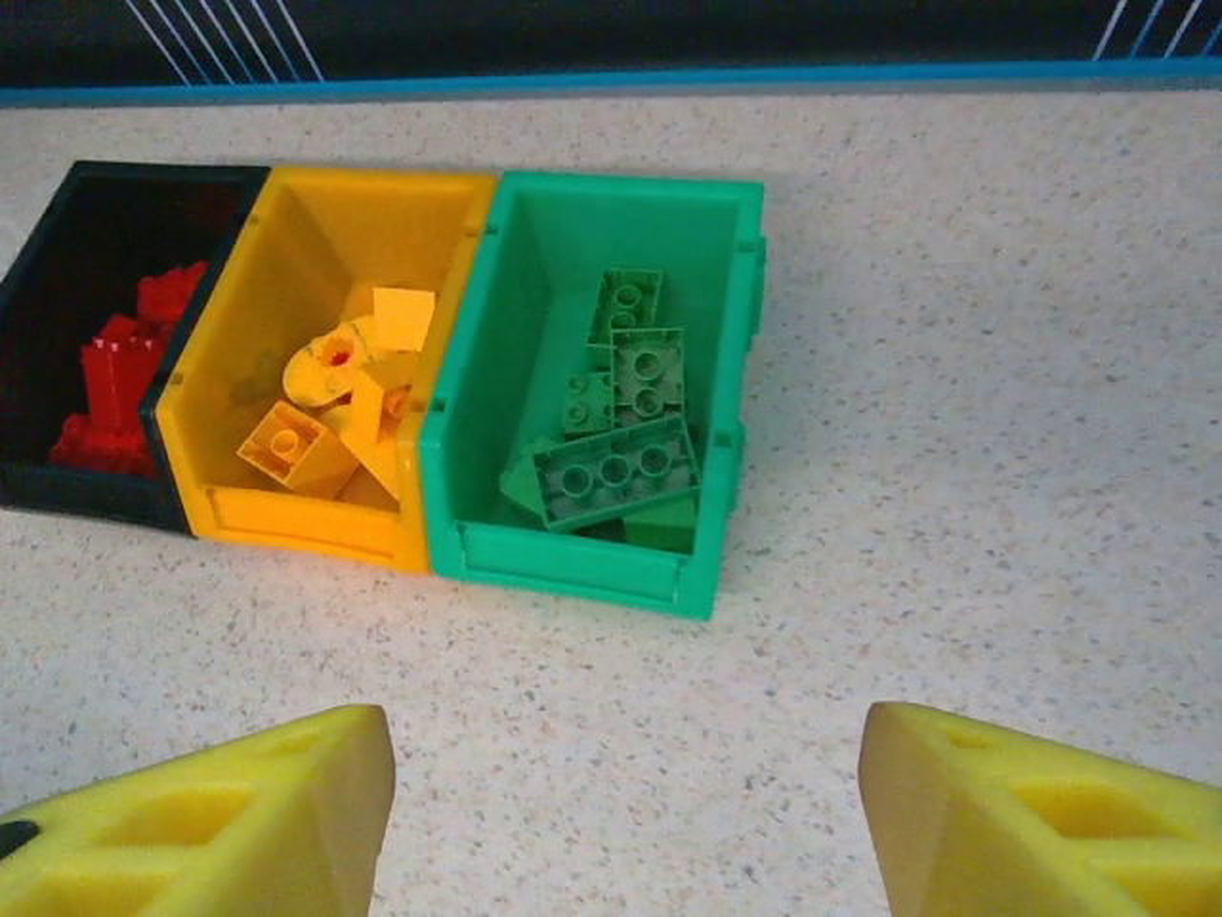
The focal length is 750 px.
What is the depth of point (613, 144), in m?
0.448
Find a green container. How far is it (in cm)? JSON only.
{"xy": [562, 230], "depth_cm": 35.6}
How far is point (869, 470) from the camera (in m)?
0.343
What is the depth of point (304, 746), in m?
0.078
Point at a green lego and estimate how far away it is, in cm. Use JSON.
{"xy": [604, 476], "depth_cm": 30.0}
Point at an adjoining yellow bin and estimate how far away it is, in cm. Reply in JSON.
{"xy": [333, 234], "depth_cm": 38.3}
